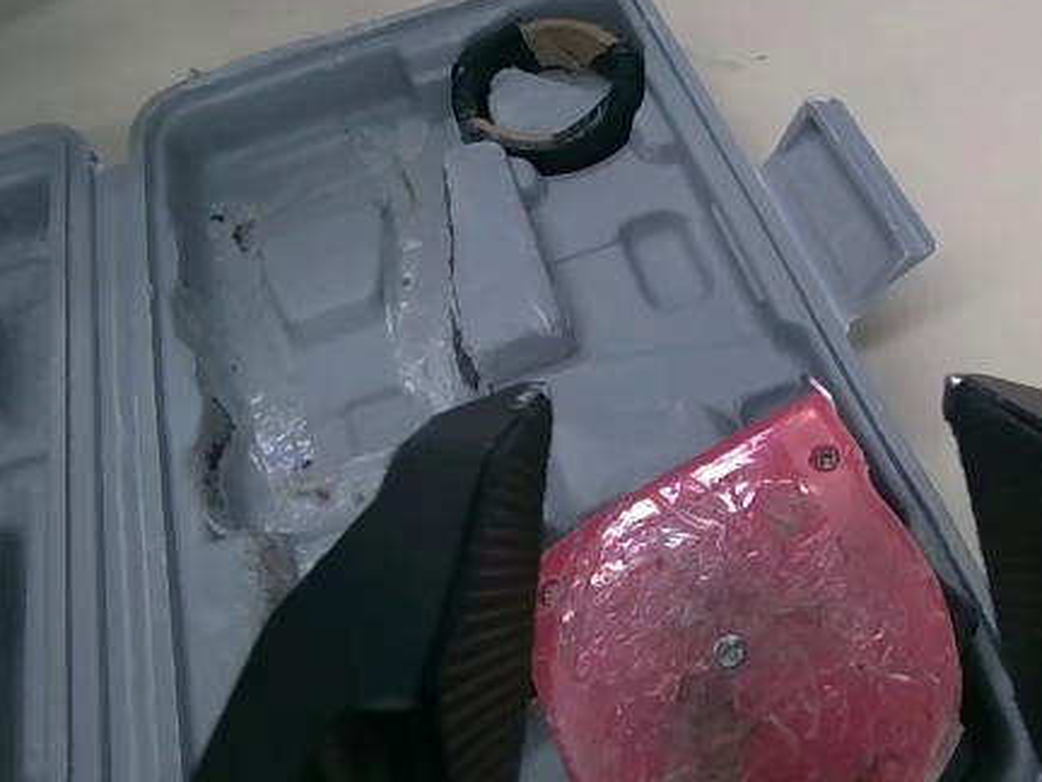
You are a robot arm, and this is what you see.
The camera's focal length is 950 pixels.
In this picture, how far from the camera is the grey tool case? Use cm. Roughly is fine. Just the number.
Answer:
19
In this picture, how far from the camera is the black tape roll? Use cm. Roughly is fine. Just the number.
Answer:
23
Estimate the black tape roll's real width, not how big it looks in the image. Use cm. Roughly is fine. Just the number.
Answer:
5
